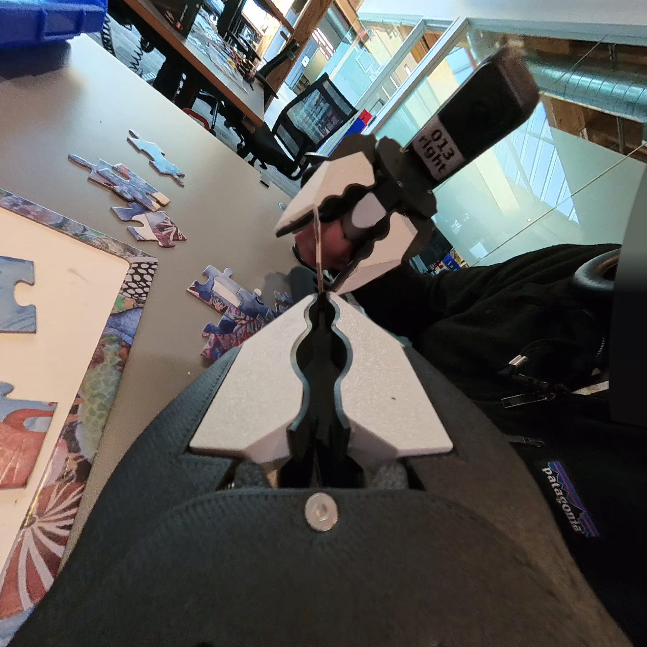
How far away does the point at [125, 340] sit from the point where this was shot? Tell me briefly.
The z-distance from the camera to the point at [125, 340] is 6.3 inches.
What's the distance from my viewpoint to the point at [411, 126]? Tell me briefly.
The point at [411, 126] has a depth from the camera of 146.0 inches.
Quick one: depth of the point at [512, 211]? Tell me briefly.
The point at [512, 211] appears at a camera distance of 90.9 inches.
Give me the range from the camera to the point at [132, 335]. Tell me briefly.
Looking through the camera, the point at [132, 335] is about 6.5 inches away.
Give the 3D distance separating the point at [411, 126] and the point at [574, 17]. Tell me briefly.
Taking depth into account, the point at [411, 126] and the point at [574, 17] are 76.0 inches apart.
